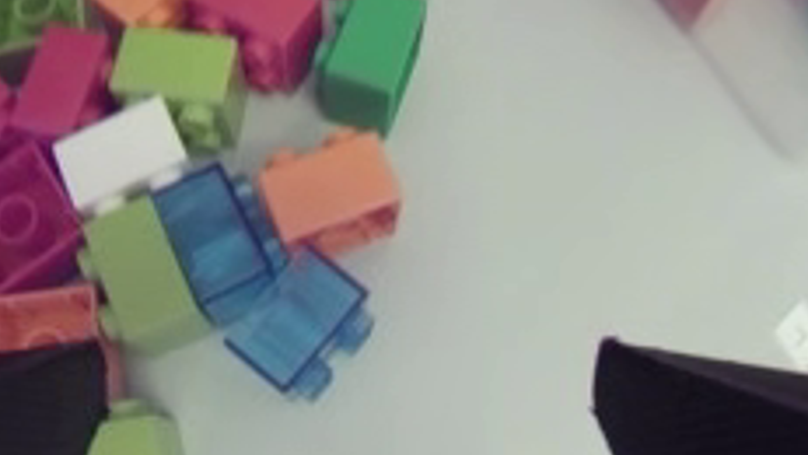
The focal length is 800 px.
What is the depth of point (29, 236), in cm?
19.8
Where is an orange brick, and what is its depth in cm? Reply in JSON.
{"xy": [334, 183], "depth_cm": 19.3}
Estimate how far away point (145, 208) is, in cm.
19.0
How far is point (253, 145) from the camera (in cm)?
23.1
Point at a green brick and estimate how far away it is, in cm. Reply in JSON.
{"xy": [365, 61], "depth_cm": 20.6}
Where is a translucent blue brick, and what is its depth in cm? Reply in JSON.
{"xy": [309, 320], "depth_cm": 18.4}
